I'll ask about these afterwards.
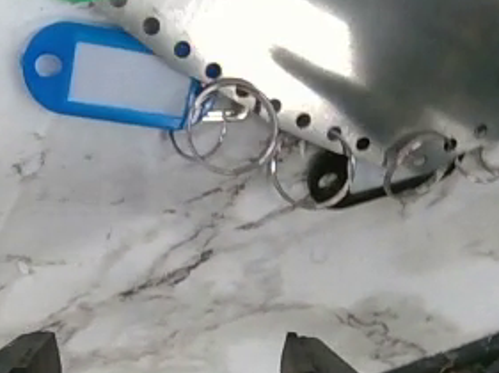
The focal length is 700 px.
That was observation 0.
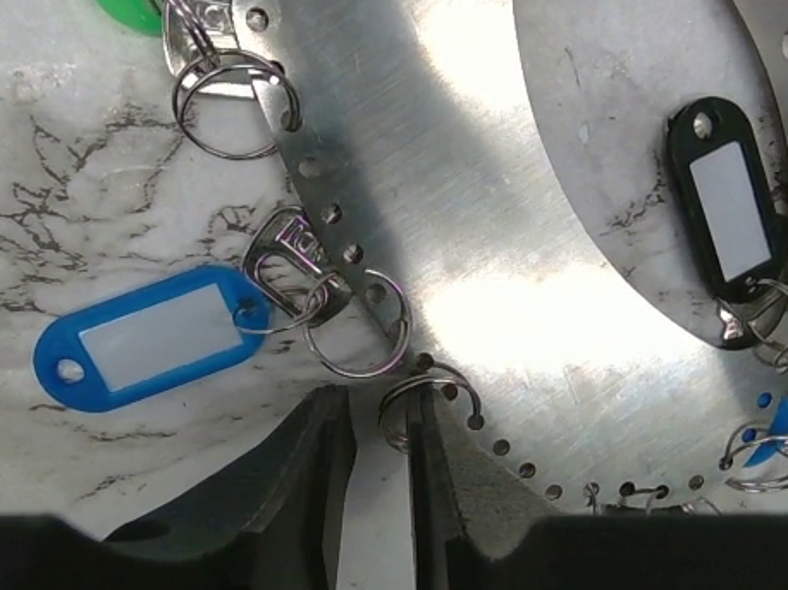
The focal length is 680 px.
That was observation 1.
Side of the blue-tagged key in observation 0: left.
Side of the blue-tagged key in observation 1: left.
